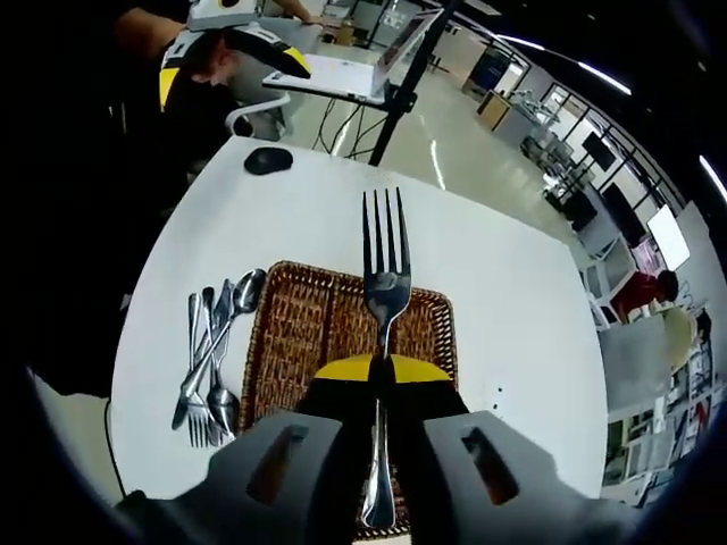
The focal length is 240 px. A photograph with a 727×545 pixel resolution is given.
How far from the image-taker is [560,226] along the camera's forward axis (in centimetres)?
281.4

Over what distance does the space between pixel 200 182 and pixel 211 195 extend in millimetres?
52

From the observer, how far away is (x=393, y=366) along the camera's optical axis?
0.332ft

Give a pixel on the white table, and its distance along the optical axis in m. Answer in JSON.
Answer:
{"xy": [499, 284], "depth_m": 0.471}

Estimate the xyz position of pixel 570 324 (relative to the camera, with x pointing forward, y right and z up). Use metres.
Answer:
(0.492, 0.548, -0.195)

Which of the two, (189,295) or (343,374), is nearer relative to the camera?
(343,374)

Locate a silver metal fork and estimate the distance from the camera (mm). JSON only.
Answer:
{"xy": [387, 296], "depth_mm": 137}

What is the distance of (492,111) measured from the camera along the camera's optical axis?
373.3 centimetres

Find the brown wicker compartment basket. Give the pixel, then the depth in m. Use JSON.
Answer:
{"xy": [298, 329], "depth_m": 0.292}

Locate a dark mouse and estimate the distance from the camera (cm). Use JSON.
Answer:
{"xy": [268, 160], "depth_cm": 41.8}

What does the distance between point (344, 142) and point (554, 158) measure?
440.2 cm

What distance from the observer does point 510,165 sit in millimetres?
3212

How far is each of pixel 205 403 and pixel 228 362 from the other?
0.220 ft

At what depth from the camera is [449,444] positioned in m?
0.048

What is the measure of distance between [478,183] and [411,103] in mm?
2077

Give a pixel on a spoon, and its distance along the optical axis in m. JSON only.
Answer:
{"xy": [243, 285], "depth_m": 0.287}

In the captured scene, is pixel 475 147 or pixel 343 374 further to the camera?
pixel 475 147

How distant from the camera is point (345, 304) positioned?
0.331 m

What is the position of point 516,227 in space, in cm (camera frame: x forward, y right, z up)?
(62.6, 41.6, 8.1)

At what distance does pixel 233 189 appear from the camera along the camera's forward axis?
37.7cm

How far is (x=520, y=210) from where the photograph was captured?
243.5cm
